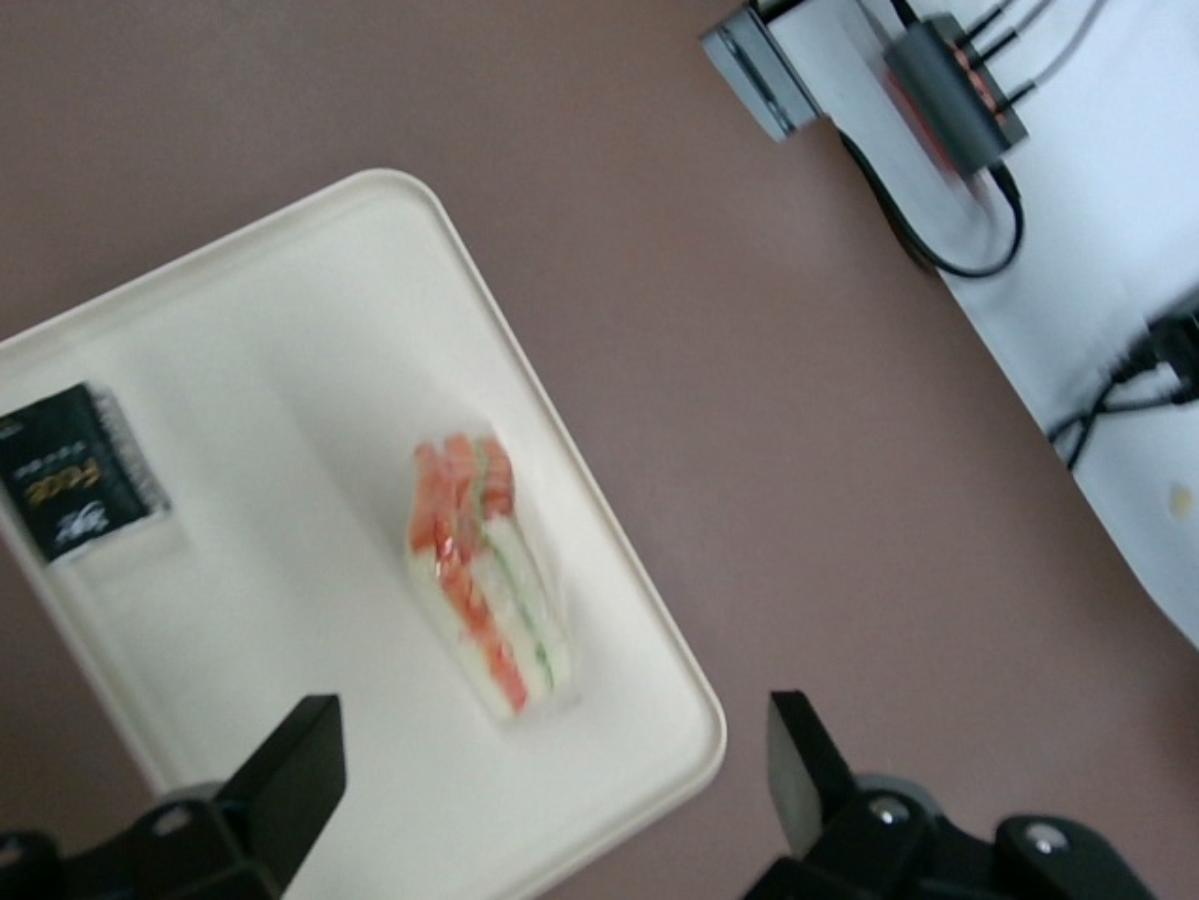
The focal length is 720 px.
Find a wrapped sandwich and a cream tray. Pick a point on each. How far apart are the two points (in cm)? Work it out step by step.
Wrapped sandwich: at (486, 570), depth ≈ 36.0 cm
Cream tray: at (281, 430), depth ≈ 38.0 cm
Difference across the image ≈ 13.2 cm
Depth difference = 38.0 - 36.0 = 2.0 cm
Total distance = √(difference across the image² + depth difference²) = √(13.2² + 2.0²) = 13.4 cm
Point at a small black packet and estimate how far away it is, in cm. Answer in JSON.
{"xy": [75, 473], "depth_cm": 34.4}
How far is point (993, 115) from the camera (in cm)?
42.4
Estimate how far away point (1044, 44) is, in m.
0.460
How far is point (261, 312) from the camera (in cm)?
38.2
